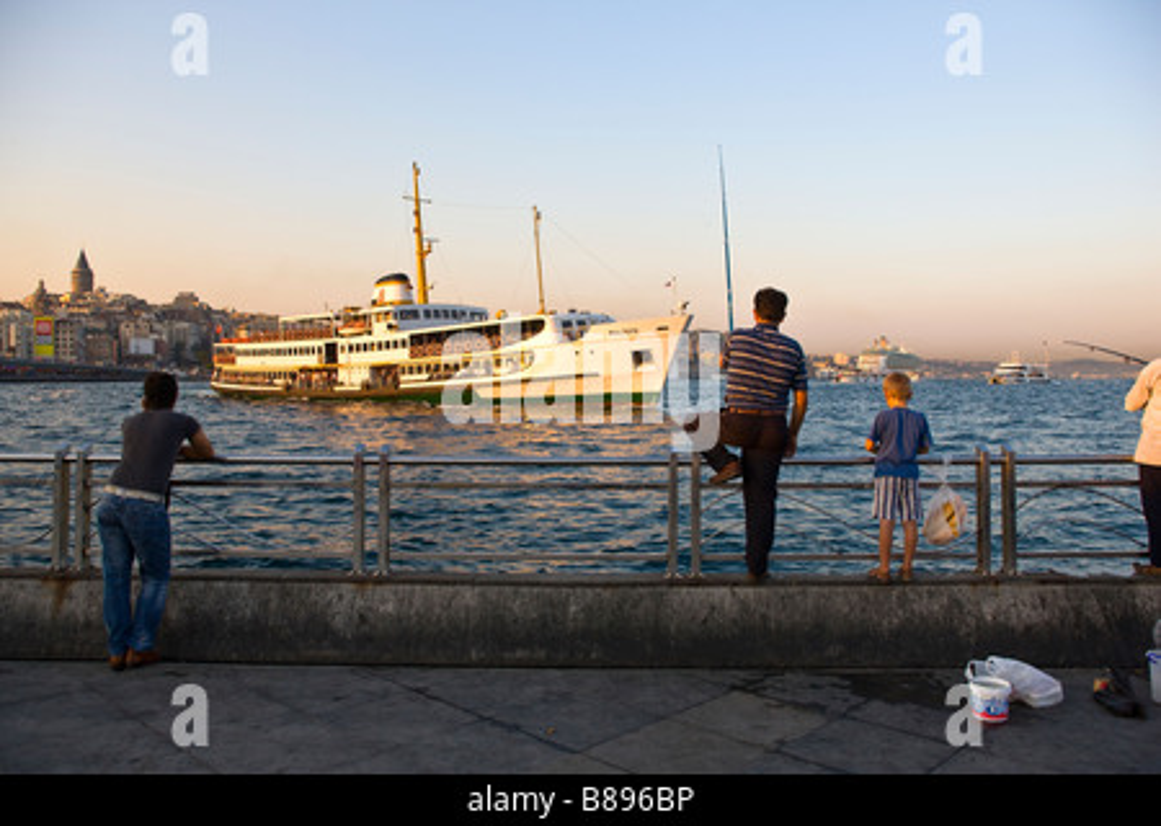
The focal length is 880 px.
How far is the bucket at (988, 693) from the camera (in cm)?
450.8
